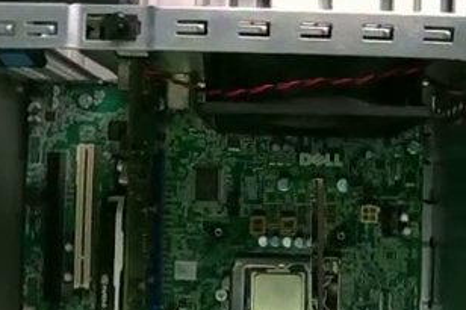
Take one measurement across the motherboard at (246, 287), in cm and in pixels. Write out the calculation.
Physical size ≈ 24.2 cm
Edges: (25, 276), (419, 296)
Size in the image = √((419 − 25)² + (296 − 276)²) = 395 px
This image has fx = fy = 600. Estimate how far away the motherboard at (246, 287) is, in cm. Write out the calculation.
Distance = focal length × physical size ÷ size in the image = 600 × 24.2 ÷ 395 = 36.8 cm
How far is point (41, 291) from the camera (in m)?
0.361
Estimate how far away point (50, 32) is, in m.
0.212
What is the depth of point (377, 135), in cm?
33.1
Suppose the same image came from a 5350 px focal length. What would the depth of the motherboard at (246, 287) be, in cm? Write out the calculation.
Distance = focal length × physical size ÷ size in the image = 5350 × 24.2 ÷ 395 = 327.8 cm
